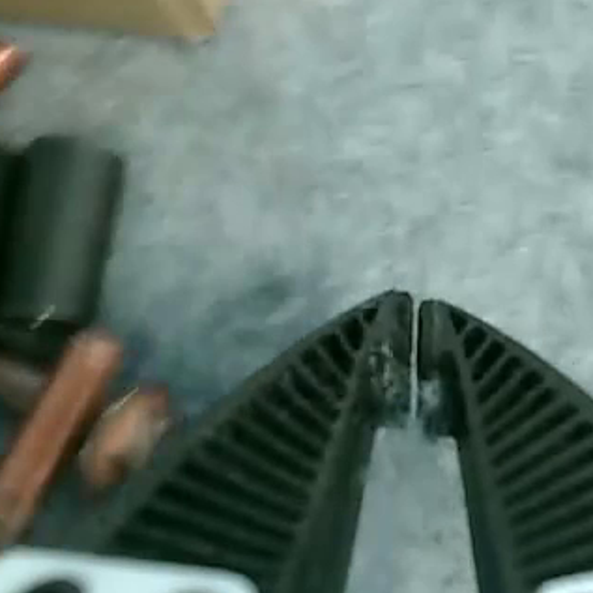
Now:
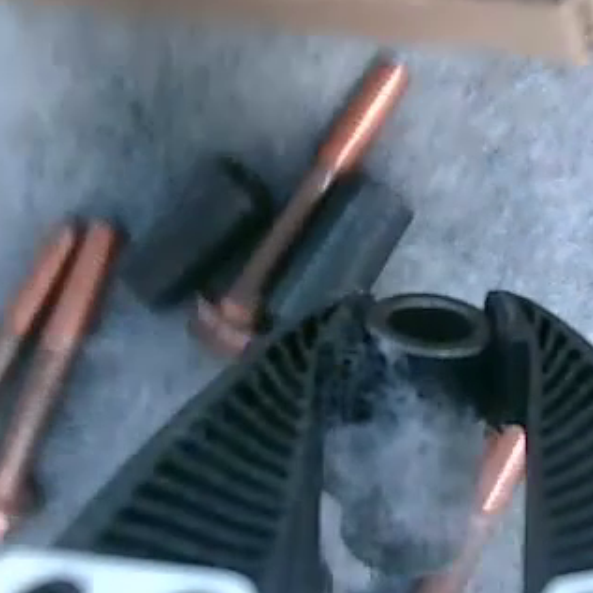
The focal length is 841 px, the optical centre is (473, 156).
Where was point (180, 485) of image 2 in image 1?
on the gripper
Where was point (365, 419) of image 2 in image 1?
moved
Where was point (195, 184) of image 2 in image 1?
out of view
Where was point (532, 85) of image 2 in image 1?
[149, 61]
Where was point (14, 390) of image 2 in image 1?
out of view
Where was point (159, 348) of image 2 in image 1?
out of view
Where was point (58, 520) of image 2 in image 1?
out of view
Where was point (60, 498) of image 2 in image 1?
out of view
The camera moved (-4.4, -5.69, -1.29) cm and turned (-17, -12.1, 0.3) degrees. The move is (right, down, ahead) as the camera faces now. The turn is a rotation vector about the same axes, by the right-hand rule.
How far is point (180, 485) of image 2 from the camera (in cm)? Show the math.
In image 1: it moves with the camera, so can't triangulate
Depth: about 8.4 cm
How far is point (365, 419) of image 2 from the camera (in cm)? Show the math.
In image 1: it moved, so can't triangulate
Depth: about 11.4 cm
